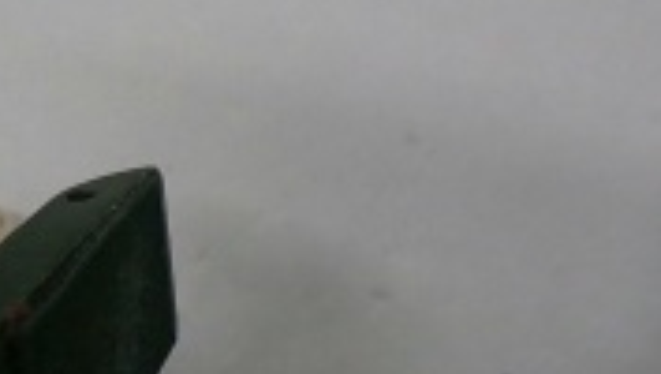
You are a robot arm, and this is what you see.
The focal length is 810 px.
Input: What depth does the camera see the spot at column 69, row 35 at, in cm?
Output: 15.2
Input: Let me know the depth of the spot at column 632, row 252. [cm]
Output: 12.0
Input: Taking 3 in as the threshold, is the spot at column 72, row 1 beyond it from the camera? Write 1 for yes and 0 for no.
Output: 1
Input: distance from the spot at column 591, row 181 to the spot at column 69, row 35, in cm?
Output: 9.6
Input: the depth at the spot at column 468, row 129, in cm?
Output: 13.4
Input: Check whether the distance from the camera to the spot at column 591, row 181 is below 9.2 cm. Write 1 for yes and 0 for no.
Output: 0
